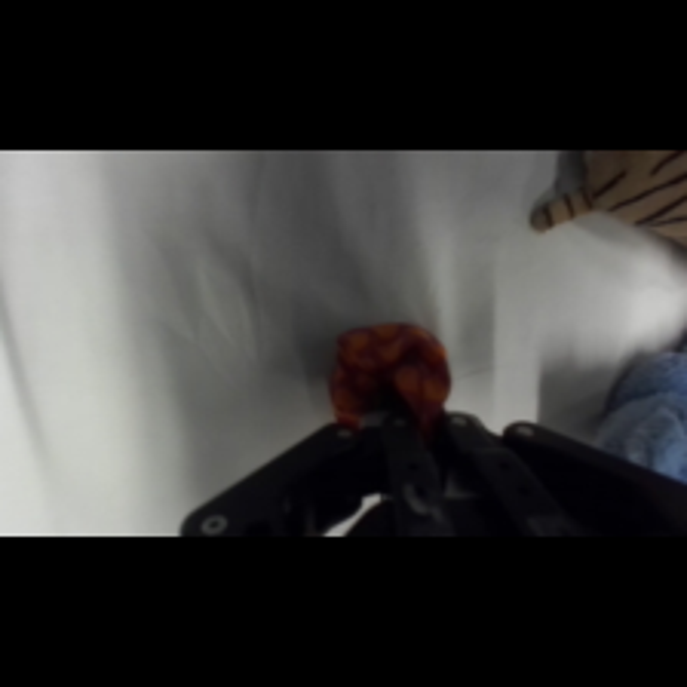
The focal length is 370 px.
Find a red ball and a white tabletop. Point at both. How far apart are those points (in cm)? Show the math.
Red ball: at (391, 372), depth ≈ 14.0 cm
White tabletop: at (170, 308), depth ≈ 15.2 cm
Difference in the image plane ≈ 9.2 cm
Depth difference = 15.2 - 14.0 = 1.2 cm
Total distance = √(difference in the image plane² + depth difference²) = √(9.2² + 1.2²) = 9.3 cm
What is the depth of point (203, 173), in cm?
14.4
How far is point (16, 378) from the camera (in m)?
0.148
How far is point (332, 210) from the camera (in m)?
0.155
